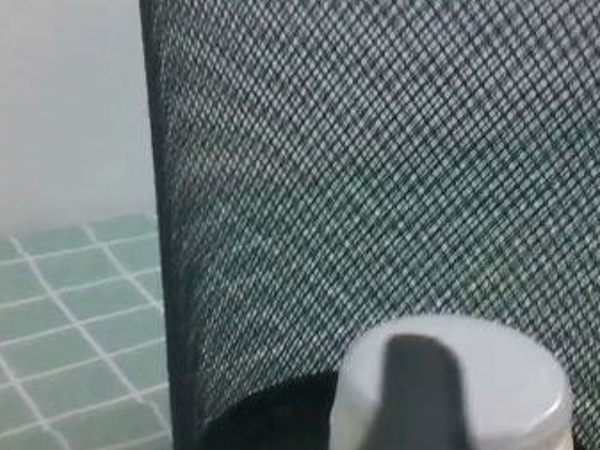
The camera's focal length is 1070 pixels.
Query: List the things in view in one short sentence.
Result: In view are a black mesh item, a white round-topped object, a blurry dark shape in front of it, a green surface with white grid lines and a pale wall.
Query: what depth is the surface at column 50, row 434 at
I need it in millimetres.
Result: 483
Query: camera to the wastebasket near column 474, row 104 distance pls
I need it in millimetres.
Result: 279
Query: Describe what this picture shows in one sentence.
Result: A close-up shows a white, round-topped object behind a blurry dark shape, with black mesh behind it and a green surface with a white grid to the left.
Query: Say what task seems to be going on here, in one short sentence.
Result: The gripper seems to be handling a white, round-topped object next to a black mesh holder.
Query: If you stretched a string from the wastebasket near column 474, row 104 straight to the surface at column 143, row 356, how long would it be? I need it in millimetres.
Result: 308
